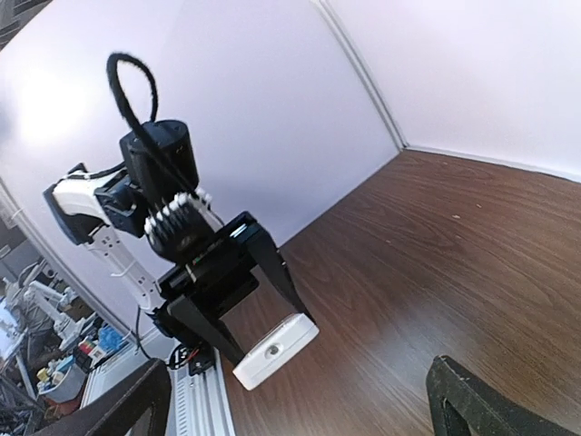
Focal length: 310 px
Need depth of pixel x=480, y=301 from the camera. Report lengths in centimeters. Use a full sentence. Along the camera's viewing axis, pixel x=480, y=301 is 35.6 cm out.
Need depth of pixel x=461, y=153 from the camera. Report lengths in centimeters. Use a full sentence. Along the camera's viewing axis, pixel x=461, y=153 is 66.1 cm out.
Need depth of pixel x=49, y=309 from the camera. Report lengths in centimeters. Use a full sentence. Along the camera's viewing axis, pixel x=49, y=309 is 108.5 cm out.
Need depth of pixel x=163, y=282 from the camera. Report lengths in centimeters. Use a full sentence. Along the camera's viewing axis, pixel x=163, y=282 is 22.6 cm out.
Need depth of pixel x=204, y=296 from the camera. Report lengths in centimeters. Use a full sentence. Along the camera's viewing axis, pixel x=204, y=296 is 23.1 cm out.
